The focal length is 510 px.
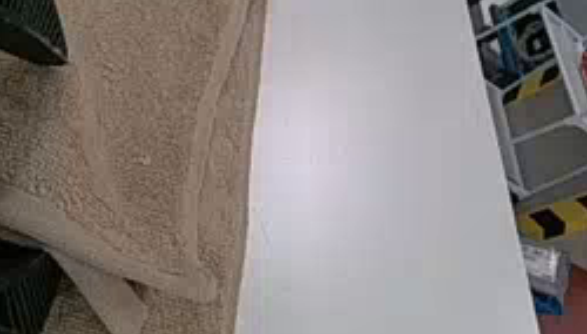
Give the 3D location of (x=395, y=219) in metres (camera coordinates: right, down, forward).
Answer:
(0.066, 0.034, 0.342)

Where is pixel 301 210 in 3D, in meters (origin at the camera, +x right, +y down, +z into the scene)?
(0.004, 0.024, 0.292)

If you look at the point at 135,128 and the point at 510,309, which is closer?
the point at 135,128

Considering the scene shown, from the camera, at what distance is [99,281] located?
191 mm

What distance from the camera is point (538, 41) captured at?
8.189 ft

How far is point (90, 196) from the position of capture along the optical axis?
195 mm

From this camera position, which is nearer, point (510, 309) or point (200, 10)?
point (200, 10)

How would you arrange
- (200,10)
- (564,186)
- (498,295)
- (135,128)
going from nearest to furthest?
1. (135,128)
2. (200,10)
3. (498,295)
4. (564,186)

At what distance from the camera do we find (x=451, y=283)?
1.152ft

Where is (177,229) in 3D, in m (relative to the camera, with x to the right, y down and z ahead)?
(-0.052, 0.027, 0.223)

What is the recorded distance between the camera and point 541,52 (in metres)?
2.466

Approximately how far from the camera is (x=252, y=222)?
26.6cm

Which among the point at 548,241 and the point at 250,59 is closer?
the point at 250,59

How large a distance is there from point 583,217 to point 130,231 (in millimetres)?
2191

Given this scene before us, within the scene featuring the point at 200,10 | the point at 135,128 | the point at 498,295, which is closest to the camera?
the point at 135,128

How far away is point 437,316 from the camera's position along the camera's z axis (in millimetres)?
330

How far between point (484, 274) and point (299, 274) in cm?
17.3

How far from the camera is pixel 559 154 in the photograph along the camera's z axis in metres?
2.139

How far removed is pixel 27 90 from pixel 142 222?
7.1 centimetres

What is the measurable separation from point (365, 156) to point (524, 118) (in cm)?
225.1

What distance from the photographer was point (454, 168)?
1.366ft

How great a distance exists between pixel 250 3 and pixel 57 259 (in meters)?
0.204

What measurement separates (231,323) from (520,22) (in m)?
2.757
